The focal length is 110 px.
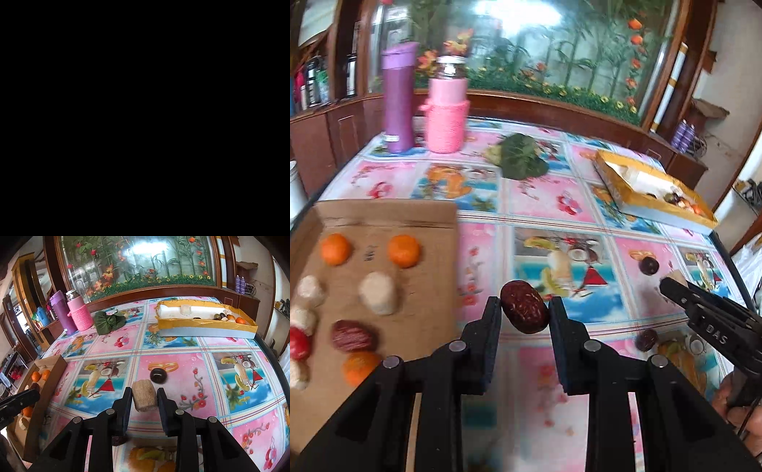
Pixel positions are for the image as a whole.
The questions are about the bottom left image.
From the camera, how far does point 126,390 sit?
0.113m

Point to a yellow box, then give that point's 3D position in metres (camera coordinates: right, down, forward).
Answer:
(206, 325), at (0.139, -0.079, 0.206)

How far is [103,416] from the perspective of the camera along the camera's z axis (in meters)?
0.071

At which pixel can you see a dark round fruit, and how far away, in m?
(158, 375), 0.164 m

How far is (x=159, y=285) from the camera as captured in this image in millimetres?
985

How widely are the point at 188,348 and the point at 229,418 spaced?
157 millimetres

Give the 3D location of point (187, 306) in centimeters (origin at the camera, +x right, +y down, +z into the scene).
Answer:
(14.4, -18.1, 31.6)

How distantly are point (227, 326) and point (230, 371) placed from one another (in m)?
0.112

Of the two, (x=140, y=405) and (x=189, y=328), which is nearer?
(x=140, y=405)

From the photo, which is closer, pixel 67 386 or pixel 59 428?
pixel 59 428

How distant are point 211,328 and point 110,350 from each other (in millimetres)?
243

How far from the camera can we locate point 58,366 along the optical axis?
0.229 m

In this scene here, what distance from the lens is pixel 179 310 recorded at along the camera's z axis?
1.141 ft

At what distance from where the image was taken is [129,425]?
0.440ft

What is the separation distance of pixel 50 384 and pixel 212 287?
1.449m

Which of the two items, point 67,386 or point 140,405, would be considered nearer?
point 140,405

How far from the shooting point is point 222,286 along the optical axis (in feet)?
2.831

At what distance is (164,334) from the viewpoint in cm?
24.9

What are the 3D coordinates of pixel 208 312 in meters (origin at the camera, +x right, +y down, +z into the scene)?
(0.232, -0.174, 0.317)
